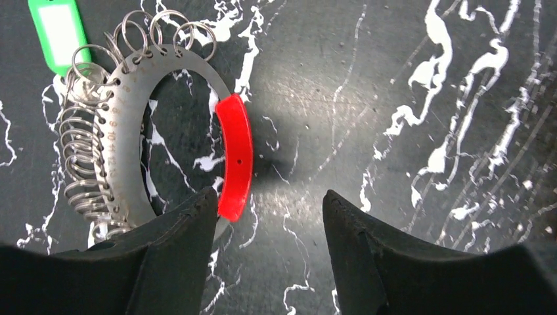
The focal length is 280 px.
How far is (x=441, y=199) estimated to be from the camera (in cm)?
20.7

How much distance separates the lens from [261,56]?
0.558 ft

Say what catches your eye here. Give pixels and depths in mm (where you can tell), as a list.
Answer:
- green key (58, 33): 154 mm
- keyring (125, 151)

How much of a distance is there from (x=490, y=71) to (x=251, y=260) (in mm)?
208

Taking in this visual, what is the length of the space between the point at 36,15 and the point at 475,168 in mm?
292

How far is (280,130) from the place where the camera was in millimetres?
182

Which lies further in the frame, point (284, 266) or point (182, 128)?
point (284, 266)

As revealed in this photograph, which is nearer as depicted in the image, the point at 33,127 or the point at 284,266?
the point at 33,127

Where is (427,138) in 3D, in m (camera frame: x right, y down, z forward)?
(0.107, -0.015, 0.195)

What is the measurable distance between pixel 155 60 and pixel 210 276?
148 millimetres

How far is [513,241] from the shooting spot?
0.735ft

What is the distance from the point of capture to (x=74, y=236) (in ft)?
0.602

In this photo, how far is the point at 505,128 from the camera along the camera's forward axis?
0.655 ft

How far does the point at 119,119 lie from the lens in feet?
0.544

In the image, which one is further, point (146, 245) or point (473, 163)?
point (473, 163)

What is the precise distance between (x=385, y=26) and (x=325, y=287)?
0.186 m

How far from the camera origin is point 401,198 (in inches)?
8.01

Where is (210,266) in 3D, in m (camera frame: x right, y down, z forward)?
(-0.044, 0.075, 0.199)
